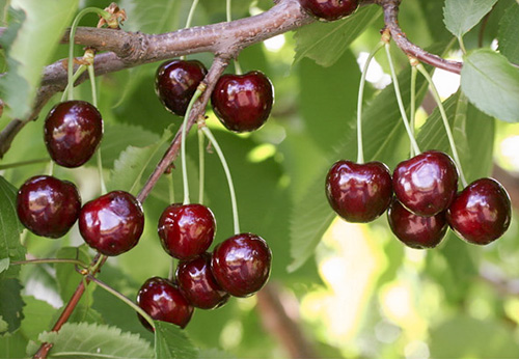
Tell me the actual length of the cherry stem near (x=444, y=121).
Options: 82 millimetres | 144 millimetres | 253 millimetres | 47 millimetres
Answer: 47 millimetres
To grasp the cherry near (x=359, y=190), what opening width is needed? Roughly is fine.
Answer: 24 millimetres
Before I do anything, I need to know how wide the dark red cherry near (x=73, y=132) is. Roughly is fine.
Answer: 20 millimetres
How far back from the lens is the green leaf near (x=332, y=36)?
Options: 856 millimetres | 462 millimetres
Answer: 462 millimetres
Please tell me the depth of the dark red cherry near (x=73, y=132) as seen from the camera.
Options: 381 millimetres | 568 millimetres
Answer: 381 millimetres
